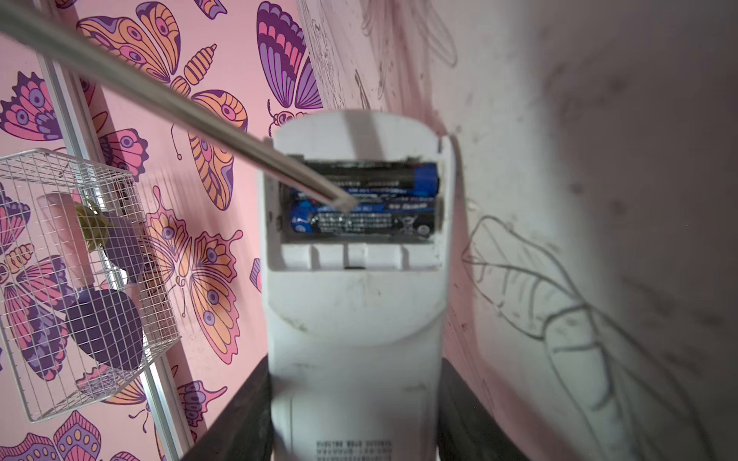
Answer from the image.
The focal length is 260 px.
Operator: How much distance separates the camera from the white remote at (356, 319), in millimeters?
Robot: Roughly 76 mm.
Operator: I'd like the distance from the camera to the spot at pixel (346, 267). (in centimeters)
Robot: About 7.5 cm.
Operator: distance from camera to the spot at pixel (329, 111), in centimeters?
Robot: The camera is 7.3 cm from the spot at pixel (329, 111).
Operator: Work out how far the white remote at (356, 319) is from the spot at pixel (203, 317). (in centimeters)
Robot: Roughly 49.6 cm in a straight line.
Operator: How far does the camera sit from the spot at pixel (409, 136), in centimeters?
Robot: Looks like 7.3 cm.
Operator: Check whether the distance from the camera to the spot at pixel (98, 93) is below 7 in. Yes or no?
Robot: No
